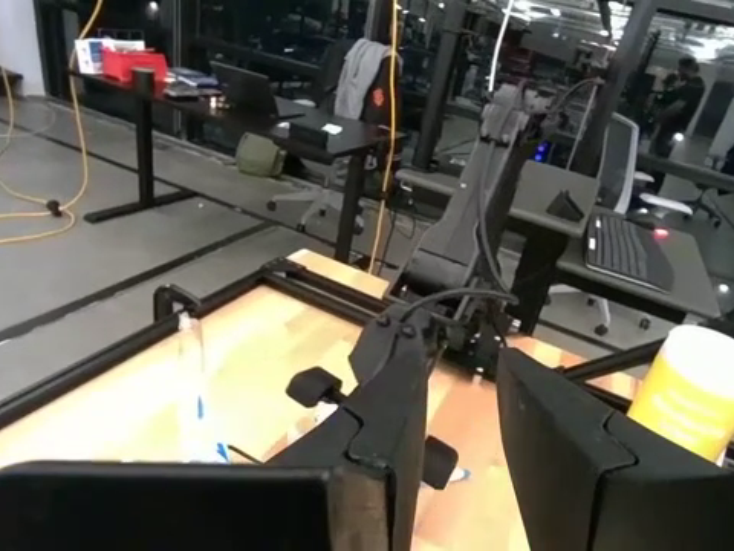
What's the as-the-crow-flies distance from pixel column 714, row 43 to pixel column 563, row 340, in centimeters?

That's roughly 220.9 cm.

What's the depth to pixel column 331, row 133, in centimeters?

That's 226.4 cm.

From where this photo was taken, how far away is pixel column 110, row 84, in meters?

Roughly 2.485 m from the viewpoint.

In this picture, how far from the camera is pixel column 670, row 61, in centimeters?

That's 309.3 cm.

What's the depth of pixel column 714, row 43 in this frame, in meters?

The camera is 2.954 m from pixel column 714, row 43.

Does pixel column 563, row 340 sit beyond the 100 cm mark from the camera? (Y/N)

Y.

